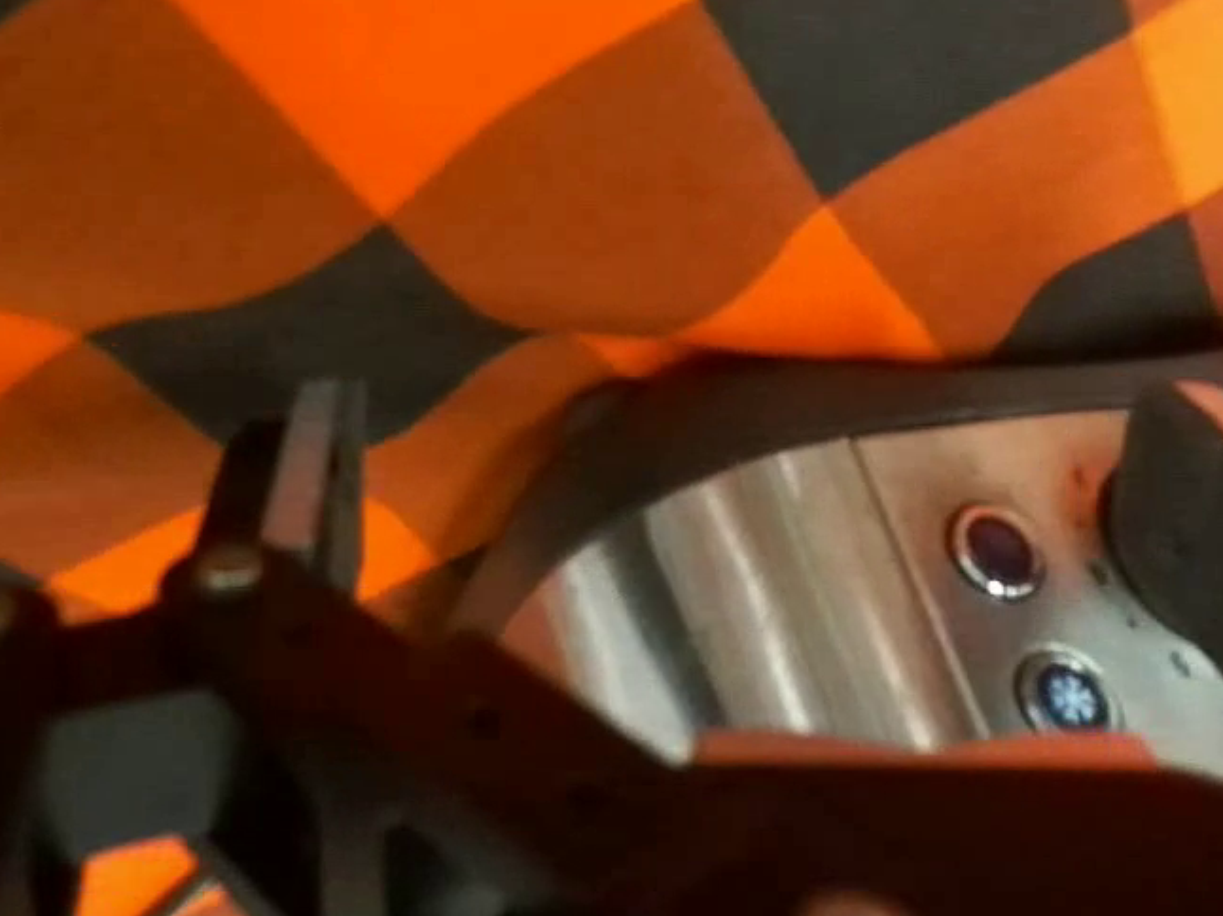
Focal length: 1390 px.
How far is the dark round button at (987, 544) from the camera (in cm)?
14.4
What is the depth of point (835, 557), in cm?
15.1
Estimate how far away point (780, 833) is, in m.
0.079
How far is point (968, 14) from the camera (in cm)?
14.1
